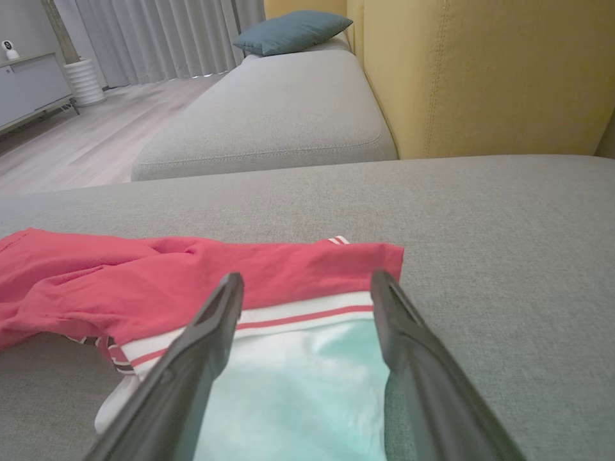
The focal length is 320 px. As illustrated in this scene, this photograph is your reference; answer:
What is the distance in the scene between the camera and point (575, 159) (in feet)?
1.352

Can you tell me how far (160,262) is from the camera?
20.1cm

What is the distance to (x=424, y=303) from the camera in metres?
0.220

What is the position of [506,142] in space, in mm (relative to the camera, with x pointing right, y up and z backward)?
(316, 140, -512)

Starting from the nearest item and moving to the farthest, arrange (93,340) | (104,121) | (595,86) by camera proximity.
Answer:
1. (93,340)
2. (595,86)
3. (104,121)

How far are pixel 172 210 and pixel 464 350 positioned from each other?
12.87 inches

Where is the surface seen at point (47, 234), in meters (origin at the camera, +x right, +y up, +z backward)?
(-0.251, -0.004, -0.295)

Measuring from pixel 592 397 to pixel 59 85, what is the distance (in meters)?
3.500

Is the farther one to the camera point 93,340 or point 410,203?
point 410,203

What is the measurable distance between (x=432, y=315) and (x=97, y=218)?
38.5 centimetres

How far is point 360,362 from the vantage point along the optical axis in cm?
16.5

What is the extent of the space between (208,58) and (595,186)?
3895 mm

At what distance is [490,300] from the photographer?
21.8 centimetres

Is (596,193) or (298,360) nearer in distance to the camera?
(298,360)

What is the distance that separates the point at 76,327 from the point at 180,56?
405.0 cm

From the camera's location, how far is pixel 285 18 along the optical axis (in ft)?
5.456

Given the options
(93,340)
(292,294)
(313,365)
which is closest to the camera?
(313,365)

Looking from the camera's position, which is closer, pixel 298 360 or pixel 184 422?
pixel 184 422

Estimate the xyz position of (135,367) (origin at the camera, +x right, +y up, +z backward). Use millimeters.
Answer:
(-89, -70, -154)

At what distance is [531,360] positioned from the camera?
181mm

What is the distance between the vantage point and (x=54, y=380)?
0.201 meters

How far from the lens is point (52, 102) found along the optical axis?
8.182ft

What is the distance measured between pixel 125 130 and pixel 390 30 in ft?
6.552
